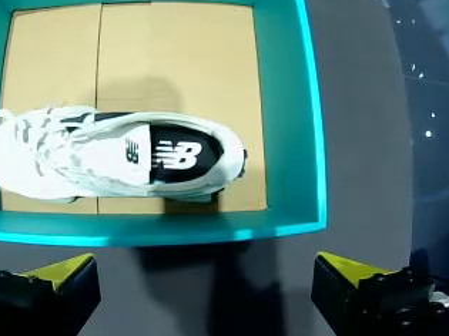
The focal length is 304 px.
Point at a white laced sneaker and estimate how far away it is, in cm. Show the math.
Position in the image: (114, 153)
Opposite edges: (113, 113), (113, 196)
Apparent span = 196 − 113 = 83 px
Real span ≈ 7.6 cm
Depth = focal length × real span / apparent span = 304 × 7.6 / 83 = 27.8 cm
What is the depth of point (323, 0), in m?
0.427
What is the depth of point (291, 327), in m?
0.373
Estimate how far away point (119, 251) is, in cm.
35.0
